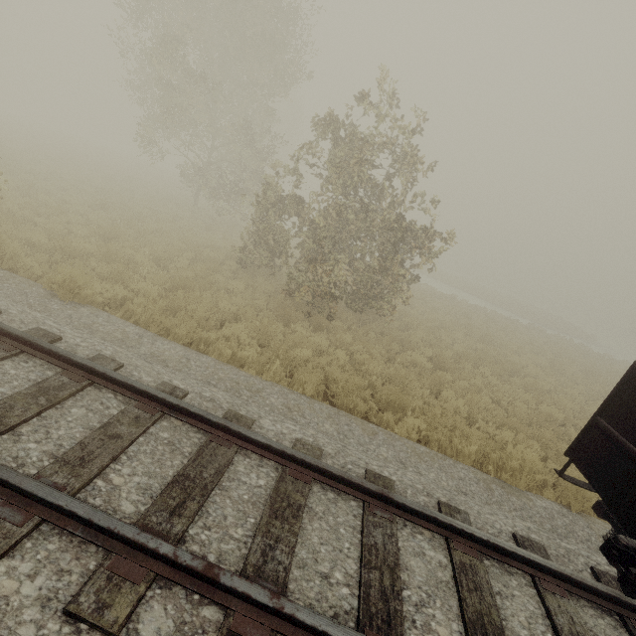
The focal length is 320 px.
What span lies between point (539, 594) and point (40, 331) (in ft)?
23.6

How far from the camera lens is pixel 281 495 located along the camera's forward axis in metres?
3.51

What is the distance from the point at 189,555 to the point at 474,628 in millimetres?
2676

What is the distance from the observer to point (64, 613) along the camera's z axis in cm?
216

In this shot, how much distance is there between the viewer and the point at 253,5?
15.8 metres

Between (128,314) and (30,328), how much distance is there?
77.3 inches

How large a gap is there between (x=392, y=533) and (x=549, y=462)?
5893mm

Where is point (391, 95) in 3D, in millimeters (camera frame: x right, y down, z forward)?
(2250, -6843, 9797)

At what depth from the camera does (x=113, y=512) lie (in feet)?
9.32

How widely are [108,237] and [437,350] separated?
40.5 ft

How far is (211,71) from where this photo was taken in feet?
64.6

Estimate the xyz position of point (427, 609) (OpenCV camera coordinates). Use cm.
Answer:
(103, 274, 298)

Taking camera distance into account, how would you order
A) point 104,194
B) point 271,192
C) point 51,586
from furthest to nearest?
point 104,194, point 271,192, point 51,586

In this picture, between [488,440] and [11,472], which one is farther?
[488,440]

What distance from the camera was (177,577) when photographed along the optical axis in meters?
2.49

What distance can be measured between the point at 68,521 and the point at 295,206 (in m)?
11.0

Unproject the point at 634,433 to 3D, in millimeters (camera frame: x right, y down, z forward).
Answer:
(3556, 1301, 3572)

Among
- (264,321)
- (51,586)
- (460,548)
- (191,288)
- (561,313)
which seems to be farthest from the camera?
(561,313)

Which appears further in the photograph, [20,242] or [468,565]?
[20,242]

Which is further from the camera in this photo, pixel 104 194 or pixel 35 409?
pixel 104 194

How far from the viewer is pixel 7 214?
9680 millimetres

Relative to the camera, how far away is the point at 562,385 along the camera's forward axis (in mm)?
14188

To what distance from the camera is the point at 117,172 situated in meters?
25.9
